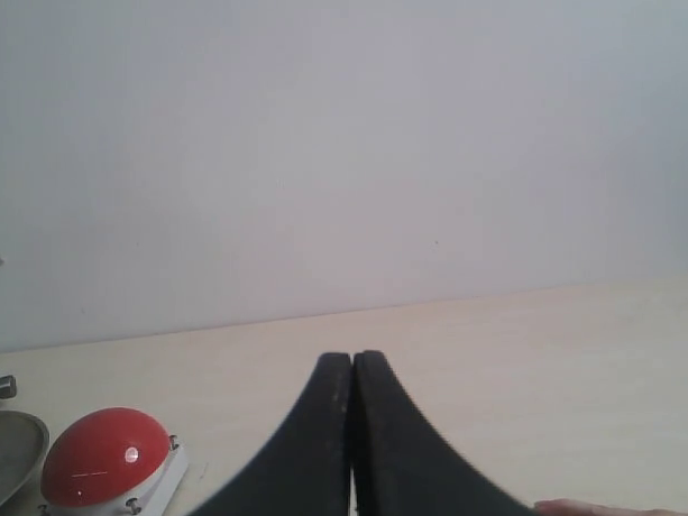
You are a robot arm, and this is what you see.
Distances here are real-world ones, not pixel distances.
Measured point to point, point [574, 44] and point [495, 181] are 0.172m apart.
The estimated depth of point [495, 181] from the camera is 0.674m.
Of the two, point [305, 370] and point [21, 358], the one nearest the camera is point [305, 370].
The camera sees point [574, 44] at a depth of 0.614m.
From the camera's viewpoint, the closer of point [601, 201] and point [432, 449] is point [432, 449].
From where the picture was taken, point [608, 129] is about 0.650m away.
